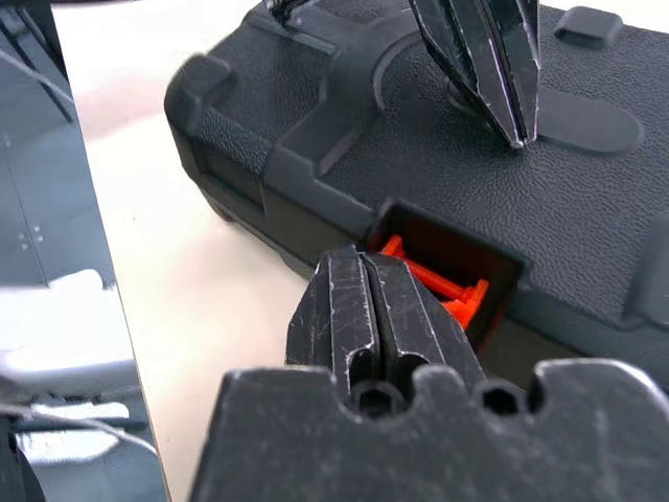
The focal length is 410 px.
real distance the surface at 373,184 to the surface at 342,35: 0.07 metres
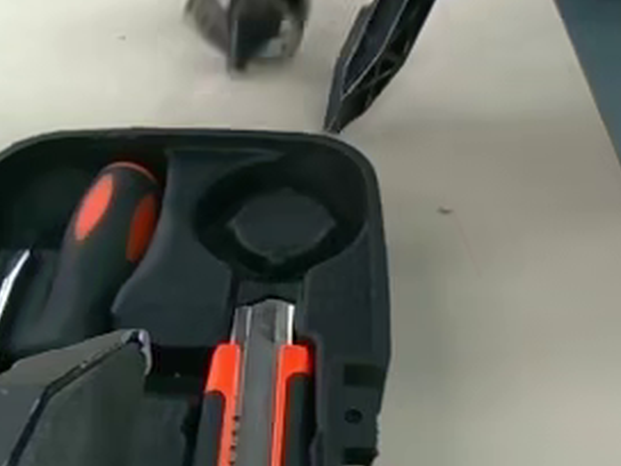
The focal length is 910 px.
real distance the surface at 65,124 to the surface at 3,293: 0.12 metres
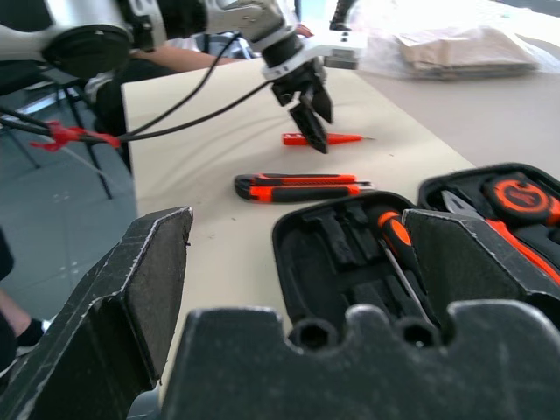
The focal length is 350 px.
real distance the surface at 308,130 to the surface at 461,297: 0.36 metres
